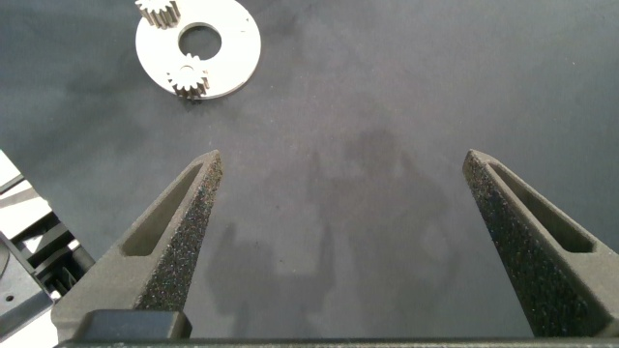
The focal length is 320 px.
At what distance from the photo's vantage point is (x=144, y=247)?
8.5 centimetres

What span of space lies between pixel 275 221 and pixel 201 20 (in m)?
0.250

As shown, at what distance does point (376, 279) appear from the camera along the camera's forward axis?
0.350 m

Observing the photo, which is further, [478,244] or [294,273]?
[478,244]

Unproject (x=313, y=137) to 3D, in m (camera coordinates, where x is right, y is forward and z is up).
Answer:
(0.000, 0.370, 0.043)

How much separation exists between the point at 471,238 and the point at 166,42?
0.424 m

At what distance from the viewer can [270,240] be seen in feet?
1.119

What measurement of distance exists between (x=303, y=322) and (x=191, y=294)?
118 mm

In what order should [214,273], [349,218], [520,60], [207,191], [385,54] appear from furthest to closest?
[520,60] → [385,54] → [349,218] → [214,273] → [207,191]

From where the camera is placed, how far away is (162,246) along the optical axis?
0.079m

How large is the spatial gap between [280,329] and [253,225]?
111 mm

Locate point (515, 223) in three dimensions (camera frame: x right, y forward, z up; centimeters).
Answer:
(5.9, 9.2, -1.5)

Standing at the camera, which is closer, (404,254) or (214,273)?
(214,273)

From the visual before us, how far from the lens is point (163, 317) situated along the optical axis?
64mm

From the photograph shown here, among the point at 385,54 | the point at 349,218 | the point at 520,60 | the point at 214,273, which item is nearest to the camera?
the point at 214,273

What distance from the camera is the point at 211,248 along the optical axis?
33.0 centimetres

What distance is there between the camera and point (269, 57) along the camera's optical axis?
38.1cm

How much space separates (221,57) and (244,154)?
0.117m

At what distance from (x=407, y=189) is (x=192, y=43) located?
0.308 metres

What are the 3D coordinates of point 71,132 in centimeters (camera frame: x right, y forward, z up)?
(-25.8, 33.0, 4.4)

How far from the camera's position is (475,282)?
1.203 ft

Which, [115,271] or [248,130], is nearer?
[115,271]

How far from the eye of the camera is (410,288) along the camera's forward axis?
354 mm
